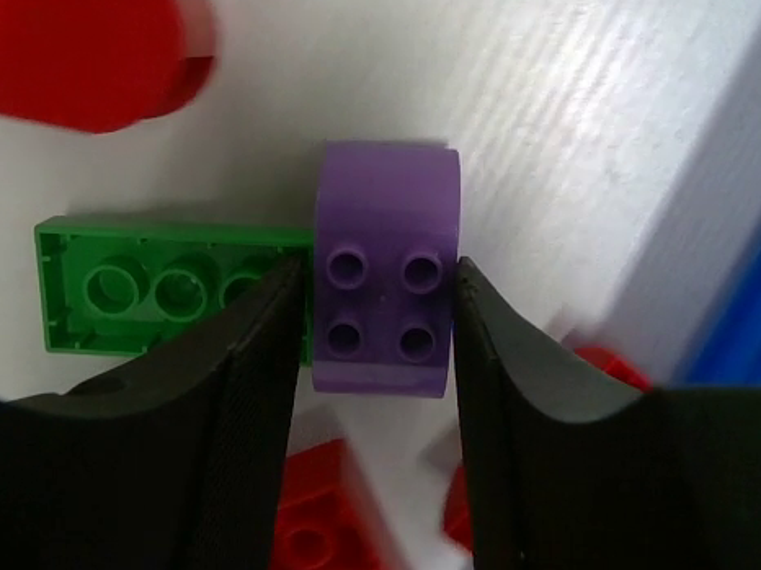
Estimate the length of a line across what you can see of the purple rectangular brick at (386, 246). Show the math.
True size ≈ 5.8 cm
Edge pixels: (379, 392), (391, 144)
Apparent size = sqrt((391 - 379)^2 + (392 - 144)^2) = 248 px
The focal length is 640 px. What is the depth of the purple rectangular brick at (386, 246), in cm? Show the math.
Distance from the camera = focal length * true size / apparent size = 640 * 5.8 / 248 = 15.0 cm
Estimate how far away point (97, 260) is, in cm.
15.1
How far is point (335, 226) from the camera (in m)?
0.138
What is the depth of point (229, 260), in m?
0.153
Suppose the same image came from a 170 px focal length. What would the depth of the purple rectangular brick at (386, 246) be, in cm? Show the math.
Distance from the camera = focal length * true size / apparent size = 170 * 5.8 / 248 = 4.0 cm
